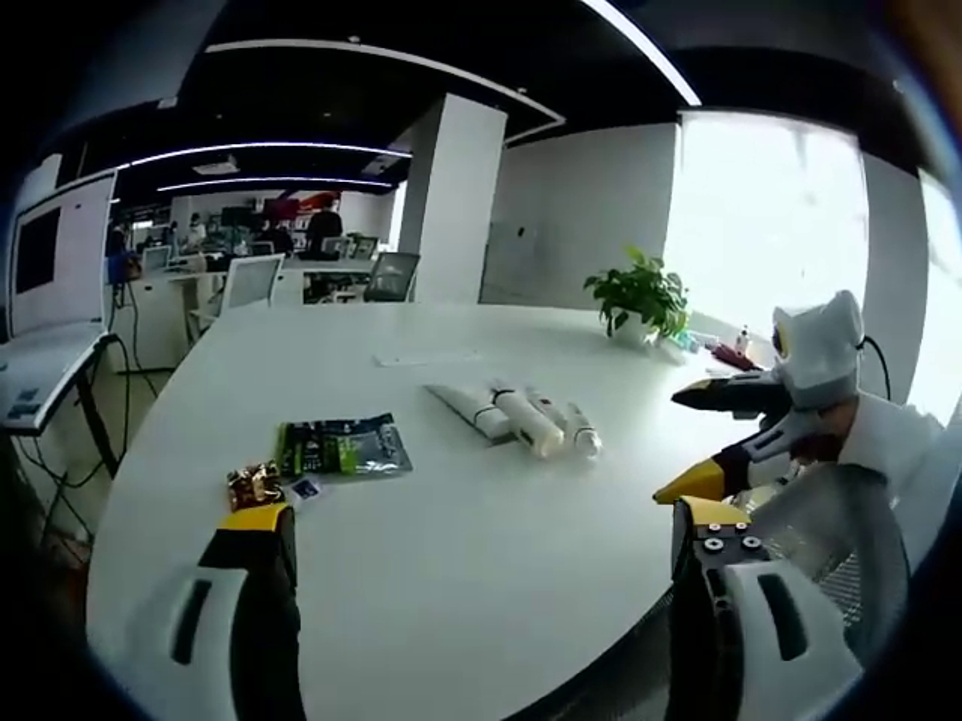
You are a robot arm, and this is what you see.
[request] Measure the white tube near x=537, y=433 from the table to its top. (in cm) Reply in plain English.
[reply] The white tube near x=537, y=433 stands 3.8cm high.
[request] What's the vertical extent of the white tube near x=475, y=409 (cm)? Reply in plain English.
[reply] As it sits, the white tube near x=475, y=409 is 2.9cm tall.
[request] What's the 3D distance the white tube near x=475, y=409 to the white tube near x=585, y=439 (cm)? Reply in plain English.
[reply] Going straight from the white tube near x=475, y=409 to the white tube near x=585, y=439 covers 15.9cm.
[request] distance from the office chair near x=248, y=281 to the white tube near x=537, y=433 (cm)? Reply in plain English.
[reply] The distance of the office chair near x=248, y=281 from the white tube near x=537, y=433 is about 175.4cm.
